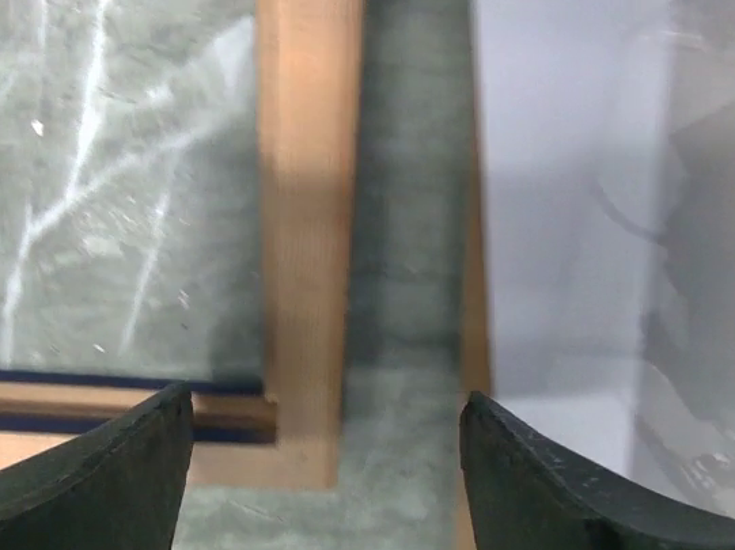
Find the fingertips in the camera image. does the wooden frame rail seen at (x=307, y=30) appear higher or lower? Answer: higher
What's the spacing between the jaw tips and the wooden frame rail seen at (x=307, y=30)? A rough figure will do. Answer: approx. 8 centimetres
